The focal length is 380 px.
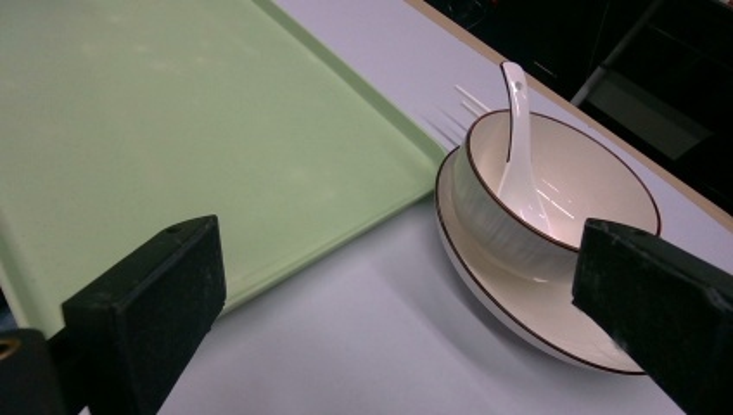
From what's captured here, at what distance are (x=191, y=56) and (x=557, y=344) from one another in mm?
328

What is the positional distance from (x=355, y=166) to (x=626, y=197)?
0.174 metres

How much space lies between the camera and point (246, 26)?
357 mm

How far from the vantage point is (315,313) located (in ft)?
0.637

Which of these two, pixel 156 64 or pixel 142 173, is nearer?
pixel 142 173

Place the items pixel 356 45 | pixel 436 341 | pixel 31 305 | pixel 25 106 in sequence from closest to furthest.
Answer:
1. pixel 31 305
2. pixel 436 341
3. pixel 25 106
4. pixel 356 45

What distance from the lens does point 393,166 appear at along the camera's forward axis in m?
0.283

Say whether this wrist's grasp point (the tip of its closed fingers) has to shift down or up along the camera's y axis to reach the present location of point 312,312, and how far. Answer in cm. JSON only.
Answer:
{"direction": "down", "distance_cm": 4.8}

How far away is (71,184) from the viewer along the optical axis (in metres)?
0.200

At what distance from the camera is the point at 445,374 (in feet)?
0.633

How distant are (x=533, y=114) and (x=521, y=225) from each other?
0.103 meters

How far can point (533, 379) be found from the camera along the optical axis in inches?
8.06

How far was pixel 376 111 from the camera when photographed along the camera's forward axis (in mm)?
325

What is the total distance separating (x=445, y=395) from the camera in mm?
186

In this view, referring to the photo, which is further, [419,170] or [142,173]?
[419,170]

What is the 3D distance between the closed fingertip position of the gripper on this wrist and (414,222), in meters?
0.146

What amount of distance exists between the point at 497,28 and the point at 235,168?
1.863 meters

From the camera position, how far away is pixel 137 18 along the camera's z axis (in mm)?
316

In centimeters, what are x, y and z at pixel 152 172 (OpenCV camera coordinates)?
(-12.5, -2.0, 21.9)

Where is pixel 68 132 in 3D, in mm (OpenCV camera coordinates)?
(-176, -44, 221)

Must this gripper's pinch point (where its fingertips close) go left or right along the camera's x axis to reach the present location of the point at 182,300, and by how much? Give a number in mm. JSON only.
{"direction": "left", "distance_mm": 44}

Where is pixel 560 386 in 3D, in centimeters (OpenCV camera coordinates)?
(10.8, 10.0, 20.7)

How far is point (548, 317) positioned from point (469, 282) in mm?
58

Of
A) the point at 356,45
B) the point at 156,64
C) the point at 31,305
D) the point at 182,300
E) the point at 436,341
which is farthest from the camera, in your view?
the point at 356,45

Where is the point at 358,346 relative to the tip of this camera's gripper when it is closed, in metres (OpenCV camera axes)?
(-0.012, 0.064, 0.077)

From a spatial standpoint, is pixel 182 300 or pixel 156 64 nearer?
pixel 182 300

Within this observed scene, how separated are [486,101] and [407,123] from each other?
0.139 meters
